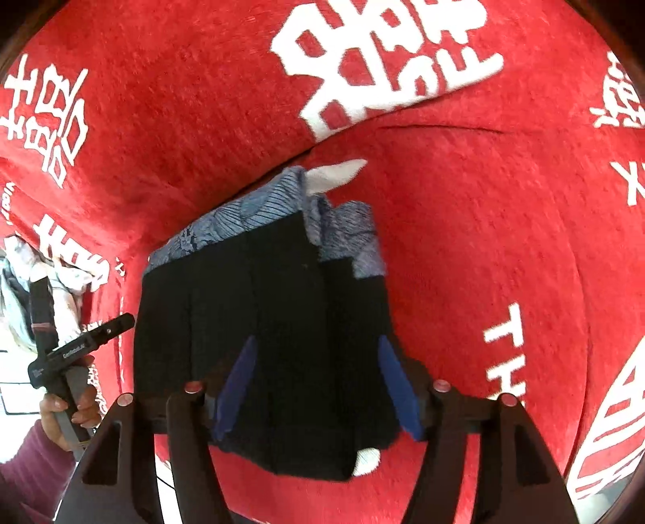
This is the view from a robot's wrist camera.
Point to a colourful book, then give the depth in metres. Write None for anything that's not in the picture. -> None
Is the spot at 349,245 out past 0.13 m from the camera? -> Yes
I'd like the distance from the camera to the red blanket at 464,242. (Unit: metres) Just the number. Write None for anything that's not in the picture. -> 0.168
